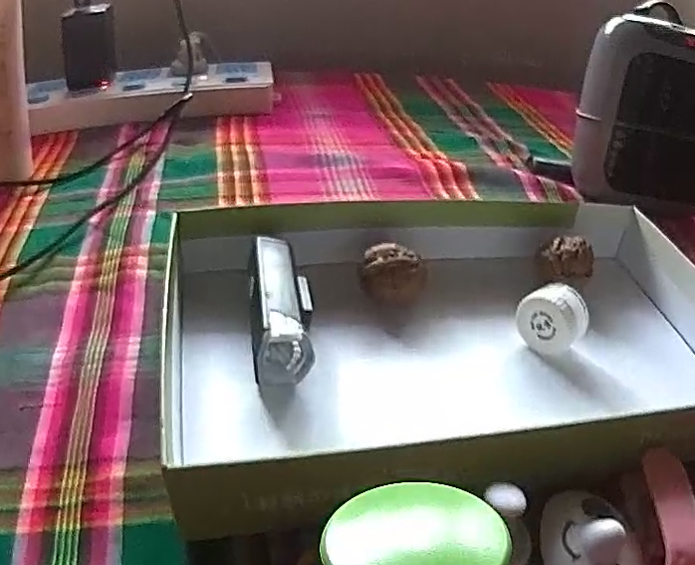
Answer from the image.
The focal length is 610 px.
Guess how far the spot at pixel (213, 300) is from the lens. 0.270 m.
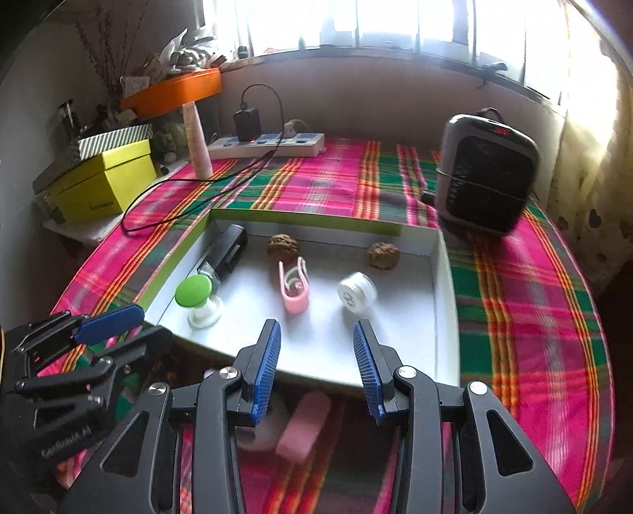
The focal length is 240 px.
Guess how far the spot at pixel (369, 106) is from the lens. 0.470 m.
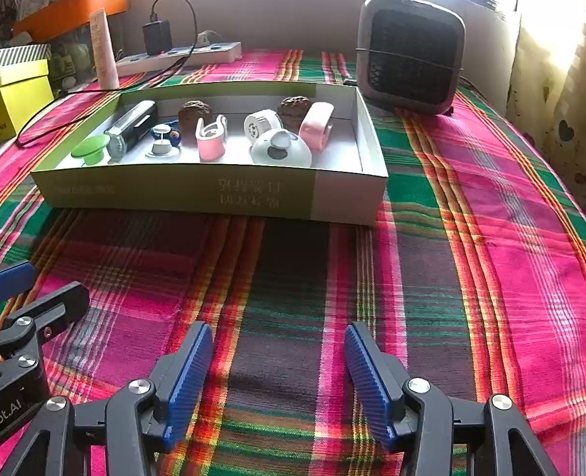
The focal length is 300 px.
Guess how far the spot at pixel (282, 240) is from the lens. 0.162 m.
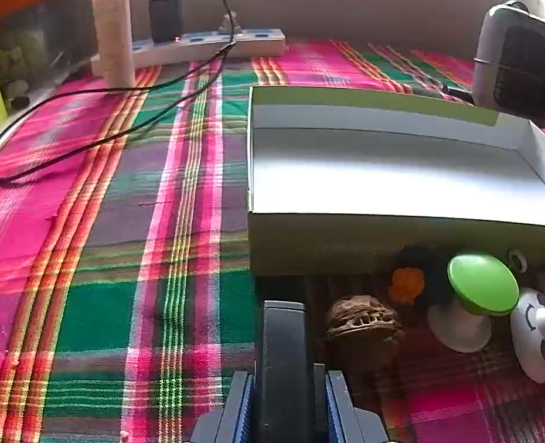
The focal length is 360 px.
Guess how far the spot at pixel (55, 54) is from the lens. 0.451 m.
